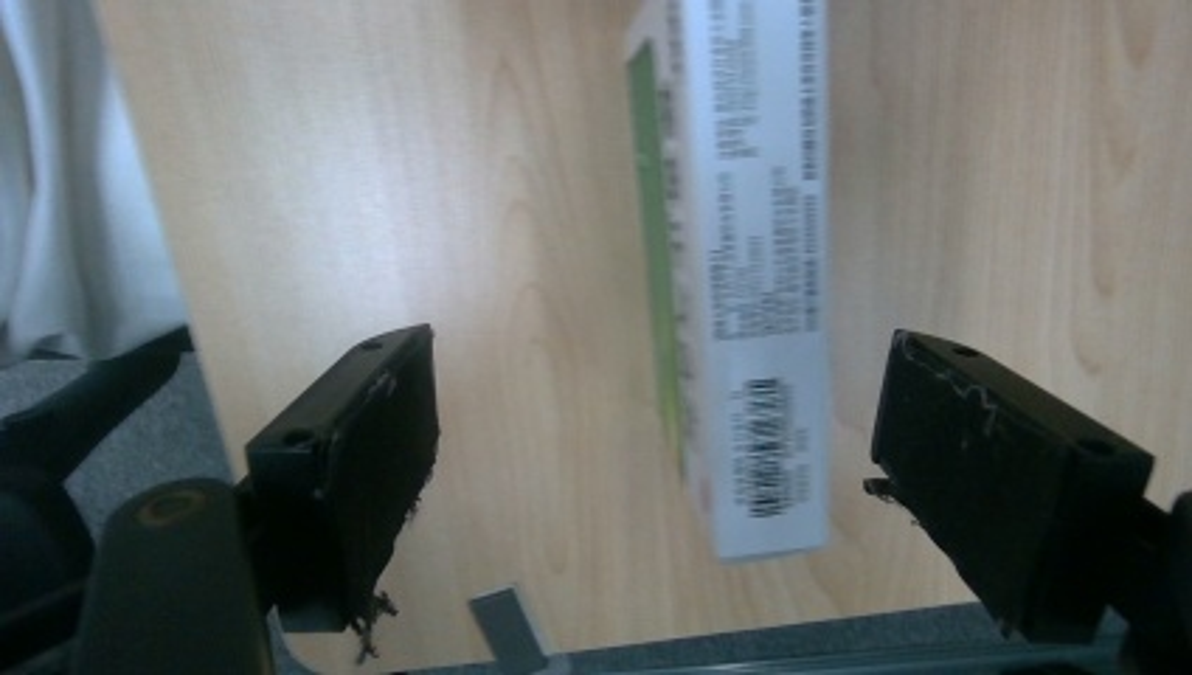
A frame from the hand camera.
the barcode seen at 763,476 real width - 0.01 m.
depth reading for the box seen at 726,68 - 0.12 m.
